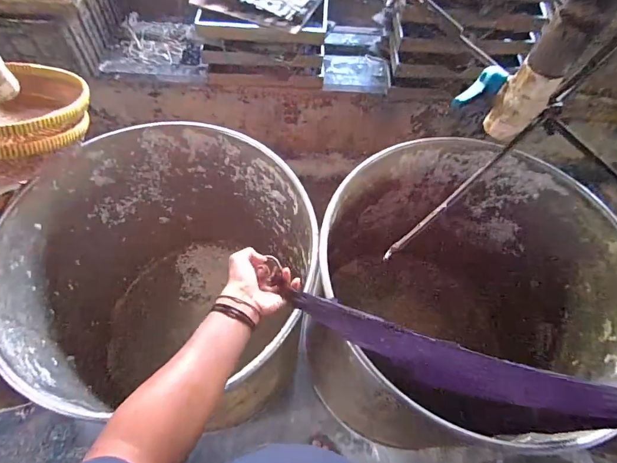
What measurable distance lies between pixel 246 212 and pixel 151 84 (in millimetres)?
928

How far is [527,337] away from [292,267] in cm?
83.4

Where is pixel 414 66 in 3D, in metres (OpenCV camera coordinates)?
(0.456, -0.712, 1.670)

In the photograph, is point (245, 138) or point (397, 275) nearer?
point (245, 138)

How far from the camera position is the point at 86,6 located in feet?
5.246

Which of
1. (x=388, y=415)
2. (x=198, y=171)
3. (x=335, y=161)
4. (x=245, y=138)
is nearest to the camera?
(x=245, y=138)

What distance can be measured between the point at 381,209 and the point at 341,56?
98.7 centimetres

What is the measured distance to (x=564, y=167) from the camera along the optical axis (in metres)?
1.184

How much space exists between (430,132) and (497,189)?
751mm

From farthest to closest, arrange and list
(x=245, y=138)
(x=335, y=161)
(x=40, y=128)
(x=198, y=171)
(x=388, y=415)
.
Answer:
(x=335, y=161) > (x=388, y=415) > (x=198, y=171) > (x=245, y=138) > (x=40, y=128)

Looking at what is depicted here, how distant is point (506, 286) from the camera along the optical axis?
1.423 m

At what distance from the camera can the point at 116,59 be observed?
1817 mm

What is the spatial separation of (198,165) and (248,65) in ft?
2.337

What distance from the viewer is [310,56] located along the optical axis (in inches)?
67.63

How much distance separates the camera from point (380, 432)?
1.513m

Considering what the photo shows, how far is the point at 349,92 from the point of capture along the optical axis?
180.5 cm

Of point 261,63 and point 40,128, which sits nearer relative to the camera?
point 40,128

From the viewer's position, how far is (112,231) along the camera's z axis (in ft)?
4.476

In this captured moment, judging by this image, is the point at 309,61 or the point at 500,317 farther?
the point at 309,61

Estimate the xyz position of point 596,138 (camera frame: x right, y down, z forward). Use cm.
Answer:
(144.6, -46.7, 199.0)

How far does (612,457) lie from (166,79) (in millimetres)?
2370

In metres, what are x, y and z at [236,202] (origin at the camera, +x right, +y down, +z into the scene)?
(-0.278, -0.111, 1.443)

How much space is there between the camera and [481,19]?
151.7 cm
